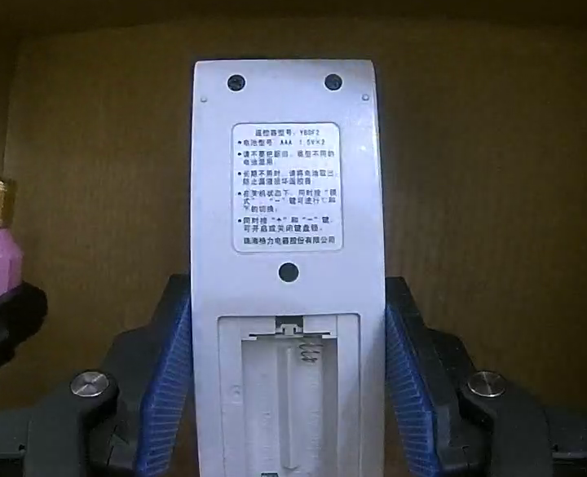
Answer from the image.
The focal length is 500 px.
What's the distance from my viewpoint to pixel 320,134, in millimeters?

That's 112 millimeters.

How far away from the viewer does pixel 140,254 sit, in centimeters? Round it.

It's roughly 19 centimeters from the lens.

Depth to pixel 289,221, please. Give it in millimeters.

The camera is 111 millimeters from pixel 289,221.

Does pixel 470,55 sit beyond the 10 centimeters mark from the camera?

Yes

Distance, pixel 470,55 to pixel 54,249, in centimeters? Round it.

Roughly 19 centimeters.

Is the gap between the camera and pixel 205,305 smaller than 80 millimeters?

No

